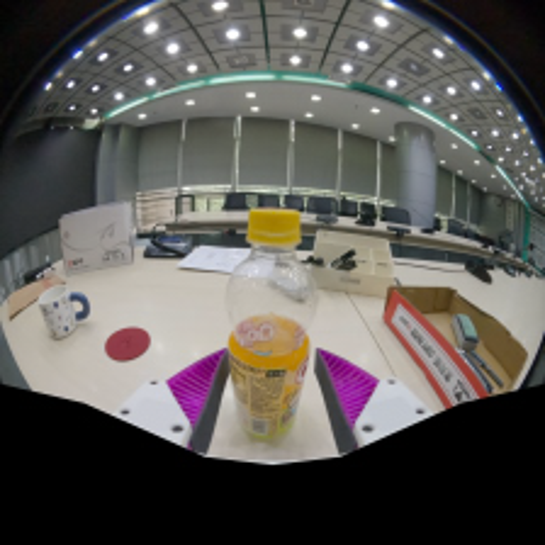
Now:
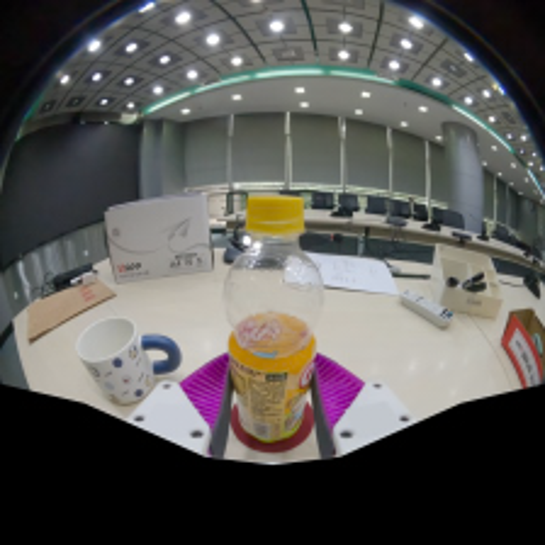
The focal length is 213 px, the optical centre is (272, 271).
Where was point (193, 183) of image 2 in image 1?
[145, 187]
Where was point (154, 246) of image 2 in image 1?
[91, 245]
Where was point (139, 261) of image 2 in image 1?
[82, 257]
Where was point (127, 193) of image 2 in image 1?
[83, 197]
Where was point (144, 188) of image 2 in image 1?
[99, 193]
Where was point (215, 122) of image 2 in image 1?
[169, 127]
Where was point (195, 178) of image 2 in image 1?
[147, 182]
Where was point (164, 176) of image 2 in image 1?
[118, 181]
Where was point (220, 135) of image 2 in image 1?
[173, 139]
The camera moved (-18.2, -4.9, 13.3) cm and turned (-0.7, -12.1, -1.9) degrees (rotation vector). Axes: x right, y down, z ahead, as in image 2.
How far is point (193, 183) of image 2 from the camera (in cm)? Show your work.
Match in image 1: (145, 187)
Lens distortion: too large to triangulate
Depth: about 494.0 cm
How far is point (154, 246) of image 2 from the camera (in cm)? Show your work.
Match in image 1: (91, 245)
Lens distortion: too large to triangulate
Depth: about 51.7 cm
